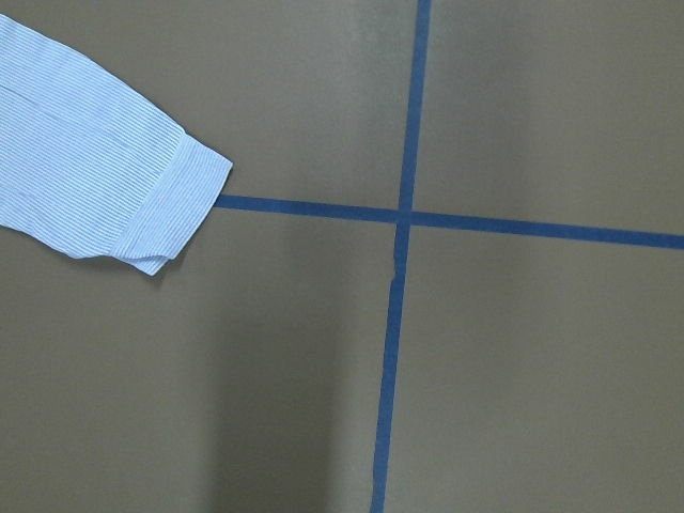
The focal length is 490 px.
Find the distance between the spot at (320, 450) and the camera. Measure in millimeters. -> 344
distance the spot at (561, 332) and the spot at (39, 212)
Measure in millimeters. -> 391
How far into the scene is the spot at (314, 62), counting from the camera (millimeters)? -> 371
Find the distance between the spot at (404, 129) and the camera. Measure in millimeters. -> 362
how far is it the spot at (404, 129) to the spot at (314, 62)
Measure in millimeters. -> 85
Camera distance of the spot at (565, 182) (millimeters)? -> 351
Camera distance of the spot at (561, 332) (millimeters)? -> 342
